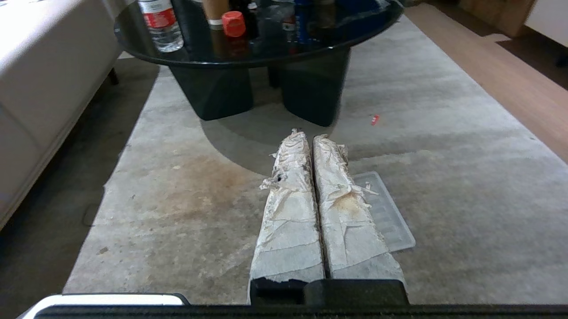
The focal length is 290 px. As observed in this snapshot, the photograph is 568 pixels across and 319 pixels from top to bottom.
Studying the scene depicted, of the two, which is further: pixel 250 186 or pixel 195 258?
pixel 250 186

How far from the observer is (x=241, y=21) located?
71.9 centimetres

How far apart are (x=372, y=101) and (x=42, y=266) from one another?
1287 millimetres

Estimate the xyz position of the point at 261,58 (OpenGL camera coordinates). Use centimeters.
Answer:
(-5.2, 23.6, -64.7)

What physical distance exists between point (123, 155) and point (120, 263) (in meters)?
0.48

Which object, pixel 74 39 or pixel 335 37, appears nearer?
pixel 335 37

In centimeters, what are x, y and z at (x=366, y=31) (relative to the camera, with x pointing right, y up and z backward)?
(20.9, 33.3, -72.2)

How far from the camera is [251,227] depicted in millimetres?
844

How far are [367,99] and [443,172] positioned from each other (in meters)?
0.47

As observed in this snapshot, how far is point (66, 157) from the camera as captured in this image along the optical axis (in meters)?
1.13

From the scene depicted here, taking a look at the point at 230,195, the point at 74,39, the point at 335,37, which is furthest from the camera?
the point at 74,39

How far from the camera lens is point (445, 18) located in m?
1.80

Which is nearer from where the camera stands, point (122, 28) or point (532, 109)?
point (122, 28)

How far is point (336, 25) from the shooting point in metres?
0.76

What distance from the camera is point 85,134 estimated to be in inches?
48.23

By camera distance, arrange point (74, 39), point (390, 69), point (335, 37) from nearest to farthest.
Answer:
point (335, 37) → point (74, 39) → point (390, 69)

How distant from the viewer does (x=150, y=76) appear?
155.6 cm

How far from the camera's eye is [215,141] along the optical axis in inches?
44.41

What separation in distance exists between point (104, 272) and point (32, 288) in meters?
0.19

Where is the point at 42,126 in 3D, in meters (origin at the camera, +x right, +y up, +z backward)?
(-0.763, 0.114, -0.891)

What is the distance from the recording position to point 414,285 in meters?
0.69

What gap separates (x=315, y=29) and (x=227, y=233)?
62.2cm

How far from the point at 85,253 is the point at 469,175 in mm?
1205
